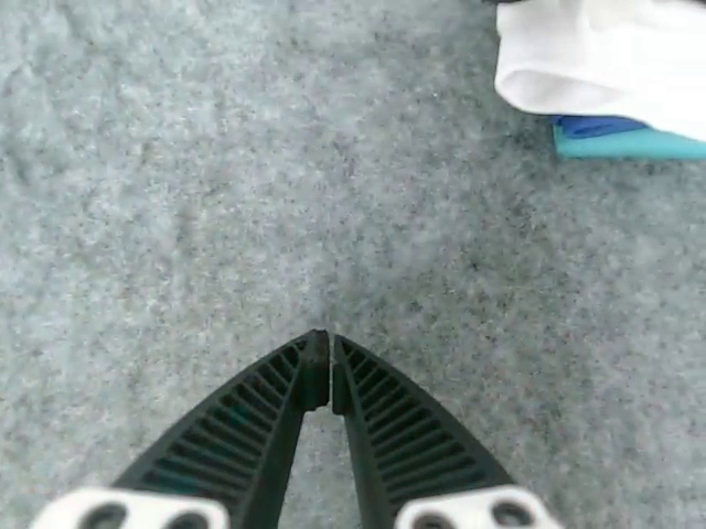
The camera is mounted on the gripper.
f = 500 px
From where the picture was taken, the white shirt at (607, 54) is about 104 mm away.
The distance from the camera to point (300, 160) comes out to 143 mm.
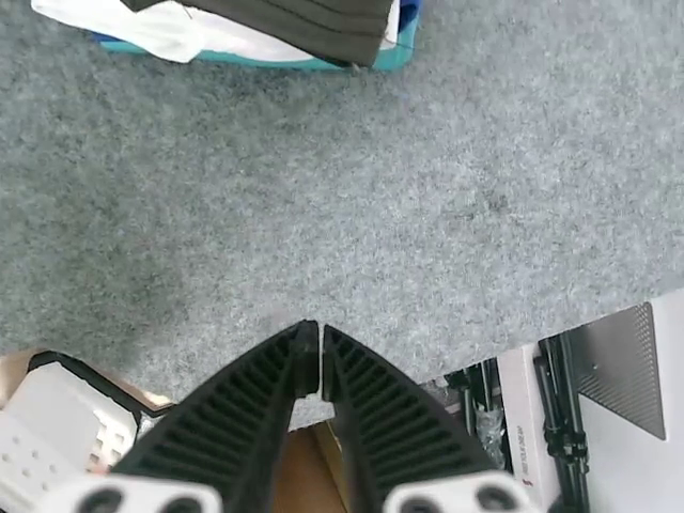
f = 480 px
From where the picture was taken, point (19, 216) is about 226 mm away.
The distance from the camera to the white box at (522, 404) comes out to 1151 mm.
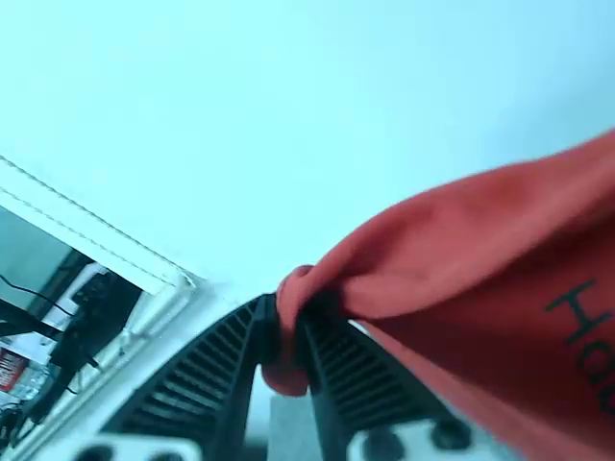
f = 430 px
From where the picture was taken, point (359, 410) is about 86 mm away.
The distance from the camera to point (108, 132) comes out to 505 mm.
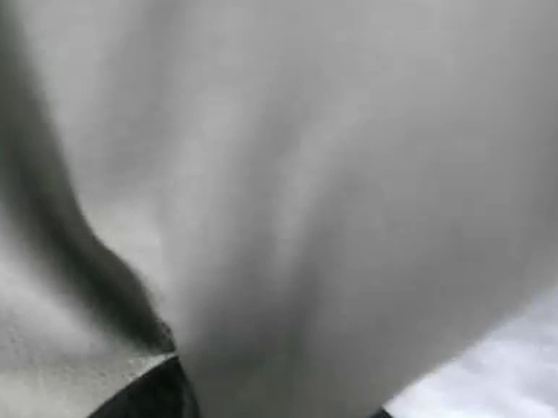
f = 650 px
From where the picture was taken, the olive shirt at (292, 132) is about 109 mm away.
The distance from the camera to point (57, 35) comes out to 104 mm.
